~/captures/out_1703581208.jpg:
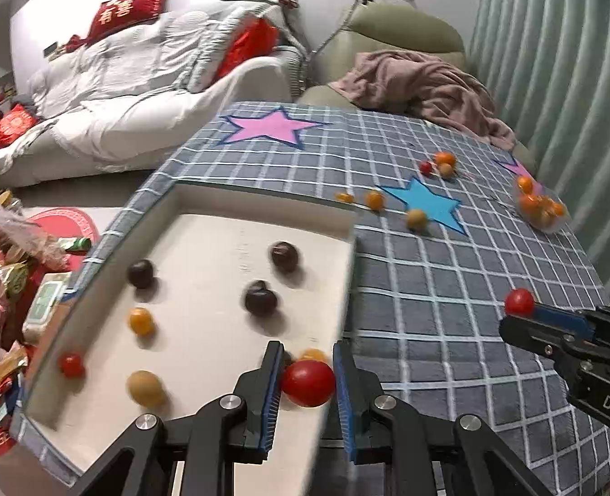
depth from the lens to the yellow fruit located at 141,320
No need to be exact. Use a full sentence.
The distance between the lens and the yellow fruit located at 141,320 is 18 centimetres.
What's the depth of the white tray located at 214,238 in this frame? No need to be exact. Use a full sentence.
In camera coordinates, the white tray located at 214,238 has a depth of 27 centimetres.
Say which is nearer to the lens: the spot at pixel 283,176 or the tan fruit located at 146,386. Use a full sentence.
Of the two, the spot at pixel 283,176 and the tan fruit located at 146,386, the one nearest the camera is the tan fruit located at 146,386.
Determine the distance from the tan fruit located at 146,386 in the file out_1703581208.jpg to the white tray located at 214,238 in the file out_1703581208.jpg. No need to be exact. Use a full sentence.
The distance separating the tan fruit located at 146,386 in the file out_1703581208.jpg and the white tray located at 214,238 in the file out_1703581208.jpg is roughly 16 centimetres.
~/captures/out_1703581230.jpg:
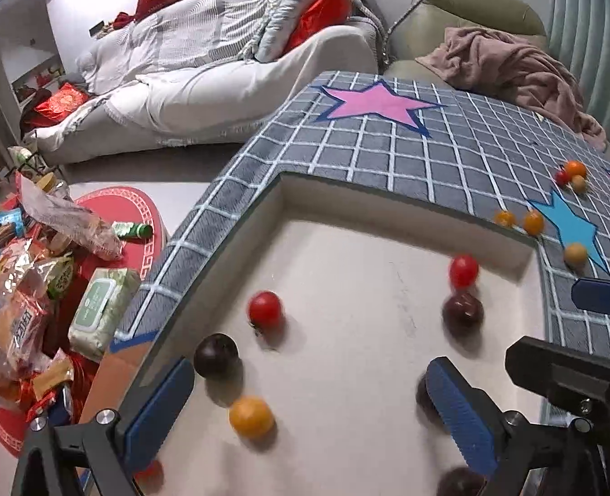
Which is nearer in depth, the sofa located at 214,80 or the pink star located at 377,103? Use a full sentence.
Of the sofa located at 214,80 and the pink star located at 377,103, the camera is closer to the pink star.
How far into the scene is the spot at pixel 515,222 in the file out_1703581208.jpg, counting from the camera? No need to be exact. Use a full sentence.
Measured from the camera, the spot at pixel 515,222 in the file out_1703581208.jpg is 35 centimetres away.
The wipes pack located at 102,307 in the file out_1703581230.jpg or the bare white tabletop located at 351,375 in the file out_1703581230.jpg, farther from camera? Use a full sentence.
For the wipes pack located at 102,307 in the file out_1703581230.jpg versus the bare white tabletop located at 351,375 in the file out_1703581230.jpg, the deeper object is the wipes pack.
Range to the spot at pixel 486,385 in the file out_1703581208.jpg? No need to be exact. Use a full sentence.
From the lens, the spot at pixel 486,385 in the file out_1703581208.jpg is about 17 centimetres away.
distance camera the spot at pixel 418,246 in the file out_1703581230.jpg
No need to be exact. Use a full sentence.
Looking through the camera, the spot at pixel 418,246 in the file out_1703581230.jpg is about 20 centimetres away.
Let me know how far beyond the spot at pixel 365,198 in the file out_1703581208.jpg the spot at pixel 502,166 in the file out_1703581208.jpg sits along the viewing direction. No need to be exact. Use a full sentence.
Relative to the spot at pixel 365,198 in the file out_1703581208.jpg, the spot at pixel 502,166 in the file out_1703581208.jpg is further back by 18 centimetres.
